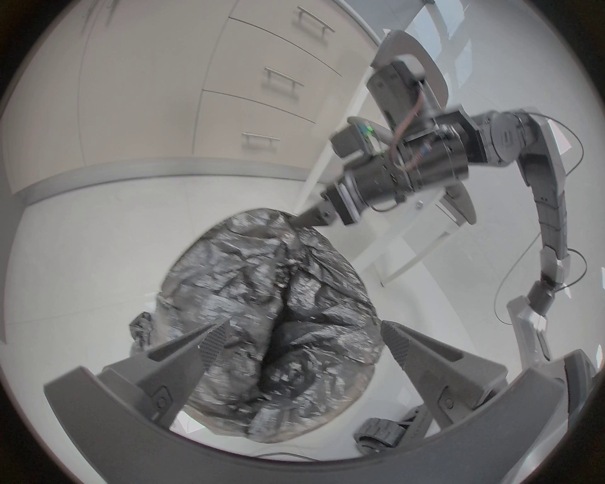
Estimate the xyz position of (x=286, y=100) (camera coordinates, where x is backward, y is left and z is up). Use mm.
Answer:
(-460, 55, 501)

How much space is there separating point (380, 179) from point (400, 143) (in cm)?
4.0

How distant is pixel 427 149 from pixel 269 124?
1.919ft

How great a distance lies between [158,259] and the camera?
0.327 m

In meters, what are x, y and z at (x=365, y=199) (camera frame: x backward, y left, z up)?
(-0.169, -0.070, 0.047)

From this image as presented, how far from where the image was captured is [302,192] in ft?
2.065

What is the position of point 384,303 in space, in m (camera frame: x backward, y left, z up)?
(-0.593, -0.333, -0.249)

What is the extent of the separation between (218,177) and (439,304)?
4.663ft

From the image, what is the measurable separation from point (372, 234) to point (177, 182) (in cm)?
99.9

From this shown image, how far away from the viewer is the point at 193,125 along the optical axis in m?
0.377

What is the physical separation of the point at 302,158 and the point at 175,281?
0.764 meters

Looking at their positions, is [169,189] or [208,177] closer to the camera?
[169,189]

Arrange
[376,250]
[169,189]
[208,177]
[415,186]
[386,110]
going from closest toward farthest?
1. [386,110]
2. [415,186]
3. [376,250]
4. [169,189]
5. [208,177]

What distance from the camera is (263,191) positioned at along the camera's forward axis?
2.302ft

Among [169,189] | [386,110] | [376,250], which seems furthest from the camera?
[169,189]

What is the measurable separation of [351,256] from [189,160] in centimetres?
76.8

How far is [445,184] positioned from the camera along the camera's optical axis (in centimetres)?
11.7

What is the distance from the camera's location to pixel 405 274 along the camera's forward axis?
817 mm

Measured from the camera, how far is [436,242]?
460 mm

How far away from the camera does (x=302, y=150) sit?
691mm

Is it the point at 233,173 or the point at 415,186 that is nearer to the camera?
the point at 415,186

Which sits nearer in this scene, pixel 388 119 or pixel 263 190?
pixel 388 119

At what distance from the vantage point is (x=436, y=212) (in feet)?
3.044
